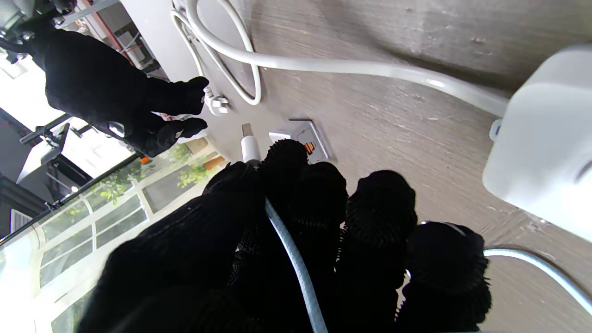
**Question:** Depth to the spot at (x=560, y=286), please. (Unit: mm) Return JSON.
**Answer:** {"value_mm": 128}

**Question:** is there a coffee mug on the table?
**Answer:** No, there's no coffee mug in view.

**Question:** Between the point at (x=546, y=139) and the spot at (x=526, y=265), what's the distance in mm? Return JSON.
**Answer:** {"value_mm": 105}

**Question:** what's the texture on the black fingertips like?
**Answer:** The black fingertips have a ridged, ribbed texture.

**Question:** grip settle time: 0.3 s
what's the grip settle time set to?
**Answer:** The grip settle time is 0.3 s.

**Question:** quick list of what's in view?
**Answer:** Black robot hands, cables, a plug, a white device, a small grey square item, a wooden-looking tabletop, windows and plants.

